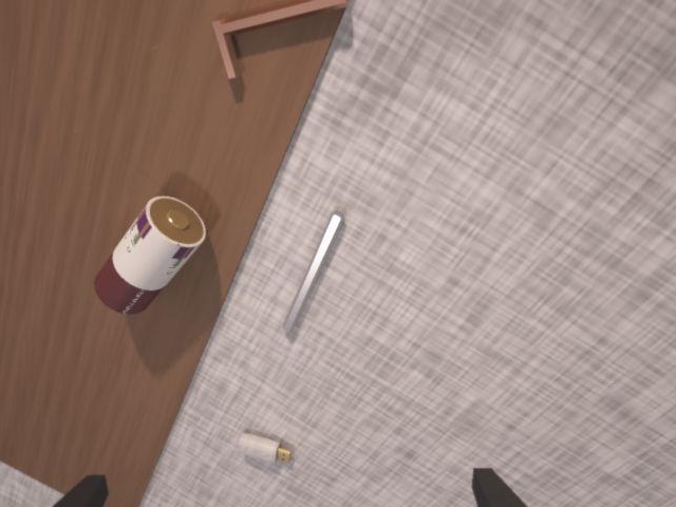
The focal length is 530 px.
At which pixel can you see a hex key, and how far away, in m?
(264, 21), 0.175 m

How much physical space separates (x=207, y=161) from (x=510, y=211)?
0.118 metres

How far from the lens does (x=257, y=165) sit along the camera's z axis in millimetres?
205

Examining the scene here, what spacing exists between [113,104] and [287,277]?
99mm

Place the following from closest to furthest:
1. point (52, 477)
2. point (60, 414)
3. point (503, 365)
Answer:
point (503, 365), point (60, 414), point (52, 477)

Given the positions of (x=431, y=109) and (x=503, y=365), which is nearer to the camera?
(x=431, y=109)

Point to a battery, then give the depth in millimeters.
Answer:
(149, 255), 205 millimeters

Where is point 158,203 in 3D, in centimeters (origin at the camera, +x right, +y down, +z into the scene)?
(-7.1, -2.0, 20.9)

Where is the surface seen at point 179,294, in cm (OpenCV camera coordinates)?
(-7.4, 1.9, 24.6)

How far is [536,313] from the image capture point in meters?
0.210

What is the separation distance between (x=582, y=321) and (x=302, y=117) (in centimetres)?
13.3

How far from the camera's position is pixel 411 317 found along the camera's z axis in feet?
0.736

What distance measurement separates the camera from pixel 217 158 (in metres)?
0.208

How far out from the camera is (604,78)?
166 mm

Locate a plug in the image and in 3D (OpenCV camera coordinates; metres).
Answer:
[263,449], at (-0.039, 0.102, 0.275)

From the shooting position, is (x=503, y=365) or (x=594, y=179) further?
(x=503, y=365)

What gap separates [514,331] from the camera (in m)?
0.216

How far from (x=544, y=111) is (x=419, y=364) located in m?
0.118

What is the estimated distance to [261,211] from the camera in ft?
0.711

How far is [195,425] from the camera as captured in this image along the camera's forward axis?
11.44 inches
